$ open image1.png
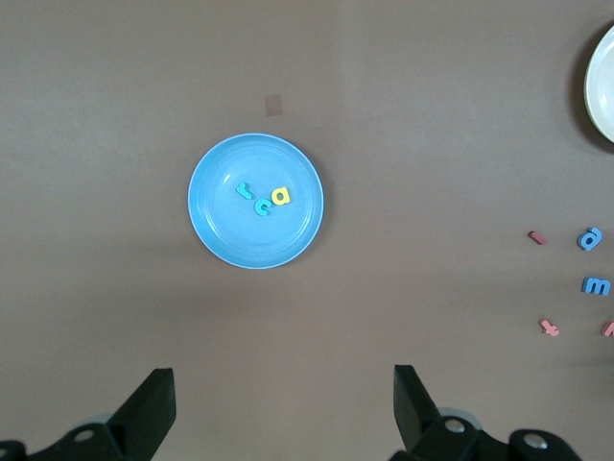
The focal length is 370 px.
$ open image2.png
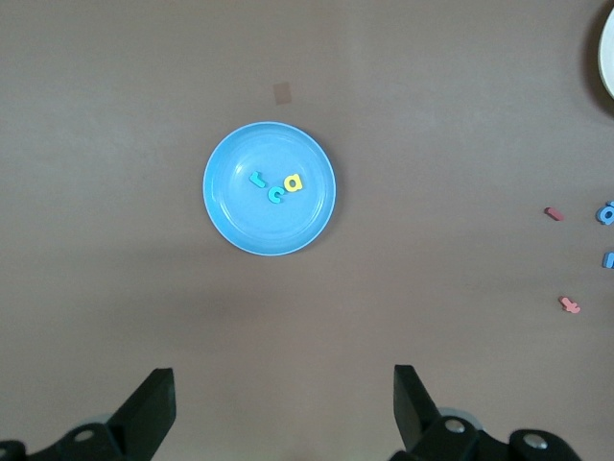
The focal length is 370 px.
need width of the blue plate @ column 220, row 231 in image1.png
19.7 cm
